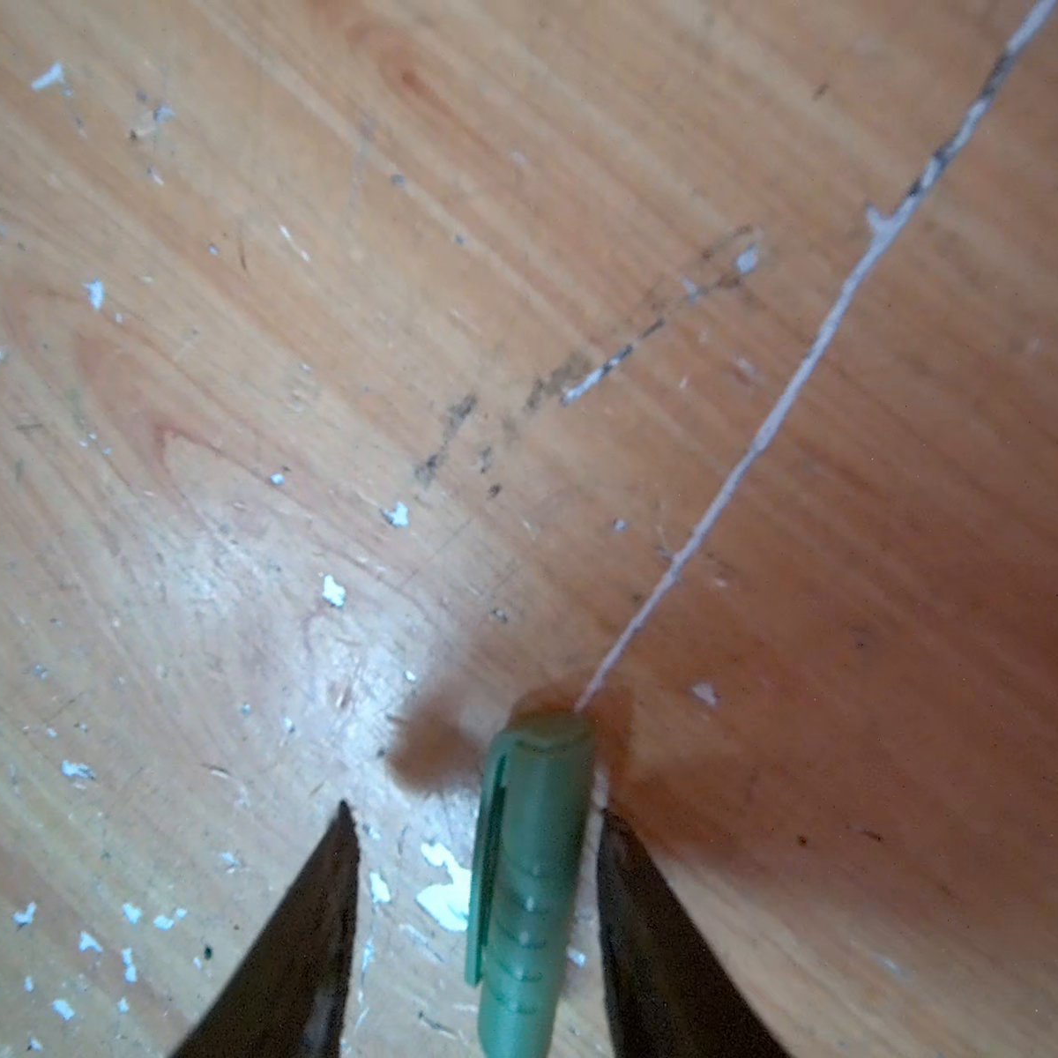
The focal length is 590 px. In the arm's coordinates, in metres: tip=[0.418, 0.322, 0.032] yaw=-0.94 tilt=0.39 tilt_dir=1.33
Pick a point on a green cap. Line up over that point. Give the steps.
Green cap: pixel (530, 880)
Going straight down, the gripper lands at: (477, 830)
Offset right in the picture ≈ 0.010 m
Offset up in the picture ≈ -0.002 m
Picture right, in the arm's axes = (cos(yaw), sin(yaw)) = (cos(-0.94), sin(-0.94)) = (0.590, -0.808)
Picture up, in the arm's axes = (-sin(yaw), cos(yaw)) = (0.808, 0.590)
Move = offset right * picture right + offset up * picture up = 0.010 * (0.590, -0.808) + (-0.002) * (0.808, 0.590) = (0.004, -0.009) m
Target = tip + move = (0.418, 0.322) + (0.004, -0.009) = (0.422, 0.313) m
Length of the move = sqrt(0.004^2 + (-0.009)^2) = 0.010 m
Lined up before moving (within 0.02 m)? 0.010 < 0.02, so yes
